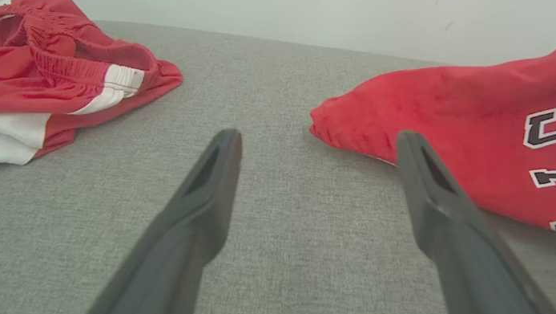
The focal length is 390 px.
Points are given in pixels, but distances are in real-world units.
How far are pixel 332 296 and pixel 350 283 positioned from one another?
0.013 meters

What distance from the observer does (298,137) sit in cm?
29.5

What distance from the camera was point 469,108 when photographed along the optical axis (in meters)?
0.243

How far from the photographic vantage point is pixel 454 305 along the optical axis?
0.073m

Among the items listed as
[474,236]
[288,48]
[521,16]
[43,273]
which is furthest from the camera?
[521,16]

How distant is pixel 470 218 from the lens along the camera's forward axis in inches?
2.96

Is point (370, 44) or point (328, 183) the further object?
point (370, 44)

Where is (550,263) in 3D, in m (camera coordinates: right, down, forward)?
(0.167, 0.065, 0.225)

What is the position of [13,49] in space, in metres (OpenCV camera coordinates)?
(-0.203, -0.083, 0.299)

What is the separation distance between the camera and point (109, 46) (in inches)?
12.66

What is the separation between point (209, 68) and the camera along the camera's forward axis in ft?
1.245

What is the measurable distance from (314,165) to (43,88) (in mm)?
206

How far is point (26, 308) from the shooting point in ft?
0.627

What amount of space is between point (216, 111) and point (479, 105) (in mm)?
197

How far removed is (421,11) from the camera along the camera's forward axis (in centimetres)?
61.3

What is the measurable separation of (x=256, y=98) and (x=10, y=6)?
22.6 centimetres

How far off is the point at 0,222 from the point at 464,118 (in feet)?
0.940

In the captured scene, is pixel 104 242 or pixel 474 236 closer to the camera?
pixel 474 236

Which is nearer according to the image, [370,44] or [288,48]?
[288,48]

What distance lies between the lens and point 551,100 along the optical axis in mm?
231

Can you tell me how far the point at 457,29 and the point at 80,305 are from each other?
2.160ft

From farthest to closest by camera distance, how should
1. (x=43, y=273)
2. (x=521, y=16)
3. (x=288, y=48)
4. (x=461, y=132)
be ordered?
(x=521, y=16) → (x=288, y=48) → (x=461, y=132) → (x=43, y=273)

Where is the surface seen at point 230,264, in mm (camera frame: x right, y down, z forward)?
(-25, 58, 214)
